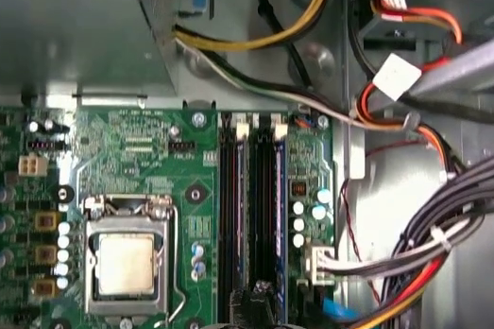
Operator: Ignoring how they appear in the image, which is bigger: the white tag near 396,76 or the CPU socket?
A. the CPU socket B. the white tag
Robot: A
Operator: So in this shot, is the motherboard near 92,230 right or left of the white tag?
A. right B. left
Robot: B
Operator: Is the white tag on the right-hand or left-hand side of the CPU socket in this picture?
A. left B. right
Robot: B
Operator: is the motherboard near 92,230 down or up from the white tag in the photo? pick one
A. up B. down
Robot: B
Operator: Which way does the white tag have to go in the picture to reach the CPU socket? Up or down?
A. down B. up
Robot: A
